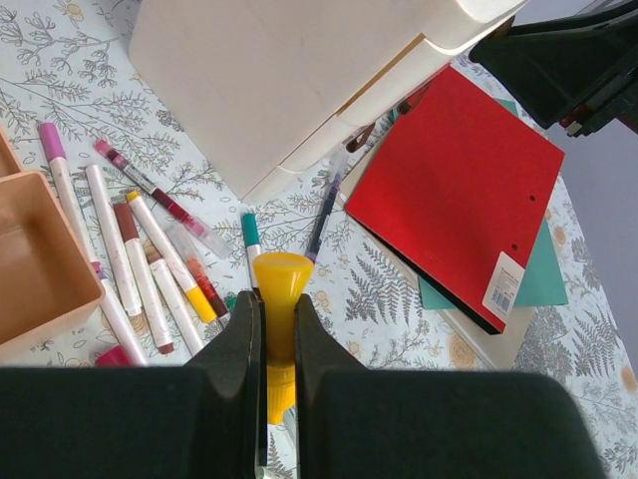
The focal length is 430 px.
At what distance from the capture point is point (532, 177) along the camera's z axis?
0.601m

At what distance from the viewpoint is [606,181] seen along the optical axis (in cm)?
77.6

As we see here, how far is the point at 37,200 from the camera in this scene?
257mm

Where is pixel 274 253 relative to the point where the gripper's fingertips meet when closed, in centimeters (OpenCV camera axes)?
(-0.2, -1.5, -0.3)

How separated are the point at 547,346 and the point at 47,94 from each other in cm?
64.4

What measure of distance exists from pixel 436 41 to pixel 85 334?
0.960ft

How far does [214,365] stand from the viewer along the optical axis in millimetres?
80

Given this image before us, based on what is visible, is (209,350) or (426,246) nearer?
(209,350)

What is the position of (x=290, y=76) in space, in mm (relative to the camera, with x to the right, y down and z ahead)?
(-19, -106, 279)

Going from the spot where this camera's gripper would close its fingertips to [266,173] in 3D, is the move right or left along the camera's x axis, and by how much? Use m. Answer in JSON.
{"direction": "left", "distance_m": 0.030}

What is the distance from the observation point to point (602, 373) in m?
0.648

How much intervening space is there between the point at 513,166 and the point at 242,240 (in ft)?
1.310

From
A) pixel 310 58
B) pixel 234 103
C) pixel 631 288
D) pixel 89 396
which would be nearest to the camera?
pixel 89 396

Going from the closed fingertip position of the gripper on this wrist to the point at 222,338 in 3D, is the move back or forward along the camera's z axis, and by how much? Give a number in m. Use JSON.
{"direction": "back", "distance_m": 0.051}

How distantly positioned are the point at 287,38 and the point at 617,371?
0.699 meters

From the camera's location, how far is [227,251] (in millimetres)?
375

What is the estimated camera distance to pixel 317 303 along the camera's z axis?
0.413m

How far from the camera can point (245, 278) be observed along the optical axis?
37.8 cm

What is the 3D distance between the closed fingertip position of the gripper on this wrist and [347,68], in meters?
0.160

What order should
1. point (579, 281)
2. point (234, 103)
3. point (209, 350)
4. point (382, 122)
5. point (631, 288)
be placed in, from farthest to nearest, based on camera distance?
point (631, 288) → point (579, 281) → point (382, 122) → point (234, 103) → point (209, 350)

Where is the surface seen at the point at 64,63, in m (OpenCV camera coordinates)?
(-0.215, -0.149, 0.345)

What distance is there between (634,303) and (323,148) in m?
0.716

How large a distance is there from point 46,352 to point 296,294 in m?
0.240

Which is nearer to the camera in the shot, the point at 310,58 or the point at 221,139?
the point at 310,58

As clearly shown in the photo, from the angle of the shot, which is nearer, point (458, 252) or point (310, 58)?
point (310, 58)

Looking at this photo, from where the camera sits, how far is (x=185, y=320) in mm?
328

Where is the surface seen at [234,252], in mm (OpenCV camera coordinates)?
(-76, 12, 380)
